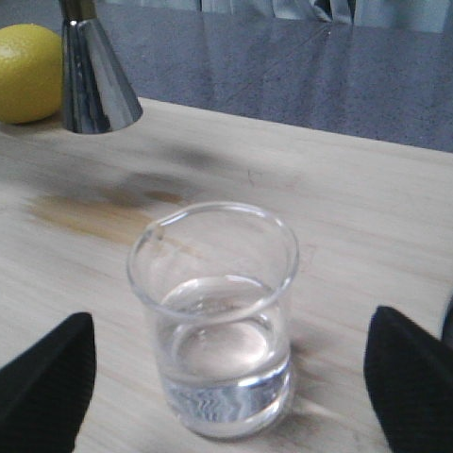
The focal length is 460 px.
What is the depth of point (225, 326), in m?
0.153
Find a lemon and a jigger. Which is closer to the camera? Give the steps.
Lemon: at (9, 70), depth ≈ 31.1 cm
Jigger: at (102, 104), depth ≈ 22.1 cm
Compare the depths: 22.1 < 31.1
Closer: jigger
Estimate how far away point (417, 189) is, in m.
0.258
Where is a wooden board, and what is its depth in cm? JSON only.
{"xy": [41, 207], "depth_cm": 26.2}
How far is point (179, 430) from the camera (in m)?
0.151
